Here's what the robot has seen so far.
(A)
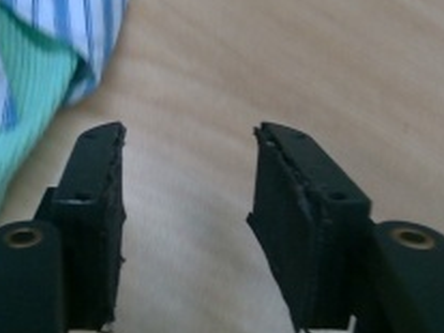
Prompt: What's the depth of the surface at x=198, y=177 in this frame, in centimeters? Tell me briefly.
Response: About 13.9 cm from the camera.

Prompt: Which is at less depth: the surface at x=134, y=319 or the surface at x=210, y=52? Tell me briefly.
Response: The surface at x=134, y=319, I think.

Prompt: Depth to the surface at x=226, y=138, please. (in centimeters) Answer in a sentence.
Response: It's 14.4 cm away.

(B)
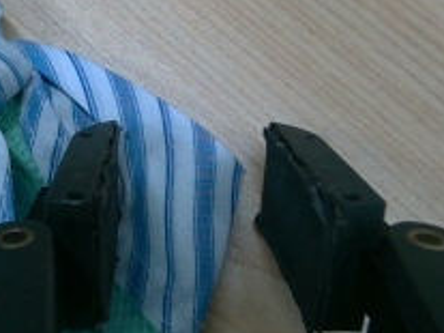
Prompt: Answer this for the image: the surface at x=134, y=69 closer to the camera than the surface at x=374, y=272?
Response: No.

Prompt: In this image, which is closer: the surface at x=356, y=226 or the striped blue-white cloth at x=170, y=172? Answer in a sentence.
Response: The surface at x=356, y=226 is nearer the lens.

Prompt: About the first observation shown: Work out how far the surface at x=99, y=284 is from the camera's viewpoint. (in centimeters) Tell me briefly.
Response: Looks like 7.3 cm.

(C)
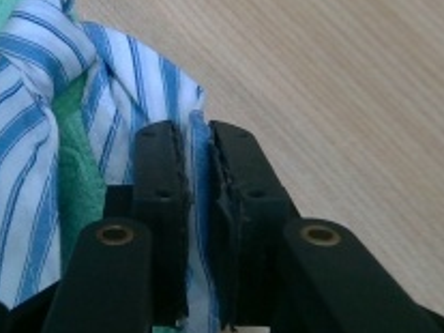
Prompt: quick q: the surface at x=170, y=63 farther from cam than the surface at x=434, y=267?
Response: No.

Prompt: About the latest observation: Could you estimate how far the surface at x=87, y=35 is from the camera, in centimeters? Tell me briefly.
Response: About 9.0 cm from the camera.

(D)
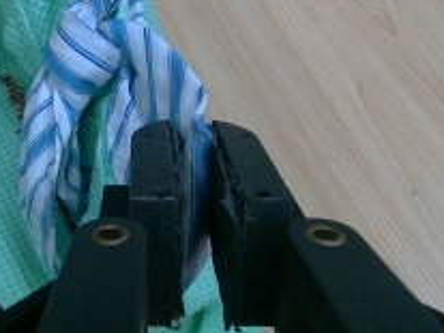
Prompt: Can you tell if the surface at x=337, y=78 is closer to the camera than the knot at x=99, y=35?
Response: No.

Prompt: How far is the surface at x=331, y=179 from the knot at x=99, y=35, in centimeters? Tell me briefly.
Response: Looks like 14.7 cm.

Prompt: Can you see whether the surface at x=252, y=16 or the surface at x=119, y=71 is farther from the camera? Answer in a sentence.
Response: I think the surface at x=252, y=16.

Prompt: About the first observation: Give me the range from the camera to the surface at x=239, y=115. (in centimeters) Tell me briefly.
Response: Somewhere near 14.8 cm.

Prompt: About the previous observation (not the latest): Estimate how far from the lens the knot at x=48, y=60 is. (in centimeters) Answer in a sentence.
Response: I'd say 8.6 cm.

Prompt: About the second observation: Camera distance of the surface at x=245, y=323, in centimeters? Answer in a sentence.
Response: The depth is 11.1 cm.

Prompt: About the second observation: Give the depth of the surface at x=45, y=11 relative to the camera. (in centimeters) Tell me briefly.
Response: About 12.2 cm.

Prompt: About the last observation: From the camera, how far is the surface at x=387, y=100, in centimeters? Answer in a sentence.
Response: I'd say 24.9 cm.

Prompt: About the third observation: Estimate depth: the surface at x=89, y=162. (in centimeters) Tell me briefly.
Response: Roughly 9.5 cm from the viewpoint.

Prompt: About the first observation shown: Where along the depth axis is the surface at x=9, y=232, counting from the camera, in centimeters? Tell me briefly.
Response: 6.5 cm or so.

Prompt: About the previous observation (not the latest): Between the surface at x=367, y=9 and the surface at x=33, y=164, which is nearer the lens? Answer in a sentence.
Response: The surface at x=33, y=164 is the nearer one.

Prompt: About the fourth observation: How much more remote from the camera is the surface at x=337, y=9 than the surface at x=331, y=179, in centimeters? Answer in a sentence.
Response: My estimate is 4.7 cm.

